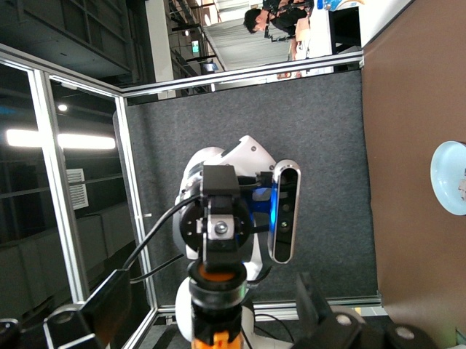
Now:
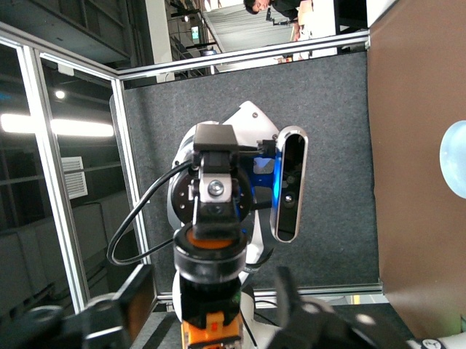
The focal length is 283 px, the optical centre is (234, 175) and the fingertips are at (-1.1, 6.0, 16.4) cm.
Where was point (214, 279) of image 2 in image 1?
[221, 306]
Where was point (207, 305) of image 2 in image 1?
[215, 326]
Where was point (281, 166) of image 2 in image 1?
[277, 196]
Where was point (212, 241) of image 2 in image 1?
[219, 274]
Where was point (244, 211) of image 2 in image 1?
[244, 237]
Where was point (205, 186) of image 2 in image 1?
[212, 226]
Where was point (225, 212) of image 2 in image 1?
[229, 247]
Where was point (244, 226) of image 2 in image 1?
[244, 248]
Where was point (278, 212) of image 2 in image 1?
[275, 237]
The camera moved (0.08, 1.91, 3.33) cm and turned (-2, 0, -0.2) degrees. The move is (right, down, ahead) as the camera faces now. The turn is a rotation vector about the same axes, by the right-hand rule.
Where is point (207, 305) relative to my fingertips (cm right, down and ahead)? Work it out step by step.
Match in image 1: (215, 326)
Lens distortion: small
Without the rotation = (215, 326) rotated by (2, 0, 0.2) degrees = (215, 313)
Parallax in x = 215 - 207 = 8 px, too small to triangulate
Depth by eye ~ 18.5 cm
Right of the camera = (x - centre x) * depth / focal length = (207 - 234) * 18.5 / 283 = -1.8 cm
Down from the camera = (y - centre y) * depth / focal length = (305 - 175) * 18.5 / 283 = 8.5 cm
From the fingertips = (right, down, depth) - fingertips = (-1.8, 8.5, 18.5) - (-1.1, 6.0, 16.4) = (-0.7, 2.5, 2.1) cm
Between the fingers? no
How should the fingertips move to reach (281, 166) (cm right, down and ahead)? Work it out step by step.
Match in image 1: (277, 196)
Lens distortion: small
Without the rotation = (277, 196) rotated by (2, 0, 0.2) degrees = (277, 186)
Parallax in y = 186 - 166 = 20 px
Pixels from centre = 186 - 175 = 11 px
Depth = (focal length * move down - pixels from centre * move ahead) / parallax = (283 * 1.91 - 11 * 3.33) / 20 = (540.53 - 36.63) / 20 = 503.9 / 20 = 25.2 cm
Right of the camera = (x - centre x) * depth / focal length = (281 - 234) * 25.2 / 283 = 4.2 cm
Down from the camera = (y - centre y) * depth / focal length = (166 - 175) * 25.2 / 283 = -0.8 cm
From the fingertips = (right, down, depth) - fingertips = (4.2, -0.8, 25.2) - (-1.1, 6.0, 16.4) = (5.3, -6.8, 8.8) cm
Between the fingers? no
